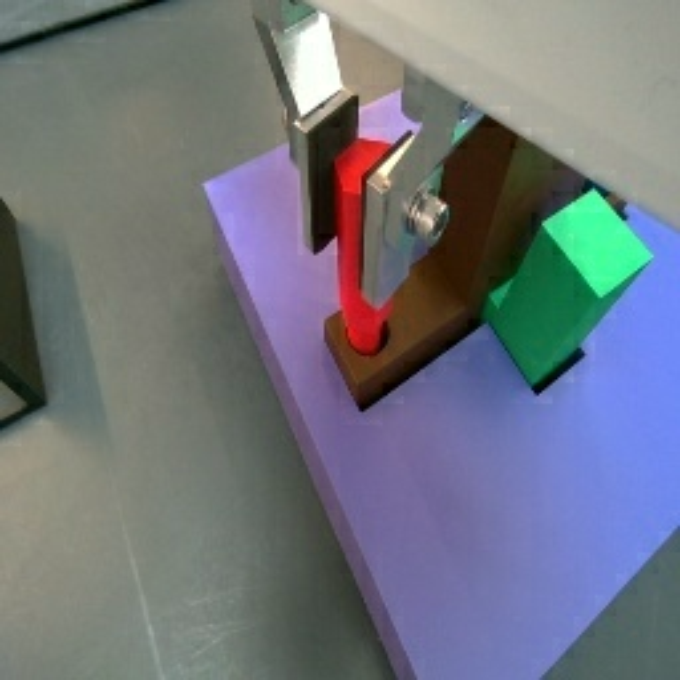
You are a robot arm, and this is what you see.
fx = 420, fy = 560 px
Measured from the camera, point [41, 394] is 23 cm away.
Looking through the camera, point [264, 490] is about 22 cm away.
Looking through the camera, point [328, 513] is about 21 cm away.
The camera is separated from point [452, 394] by 19 cm.
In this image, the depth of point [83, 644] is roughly 19 cm.
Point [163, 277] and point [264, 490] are 13 cm apart.
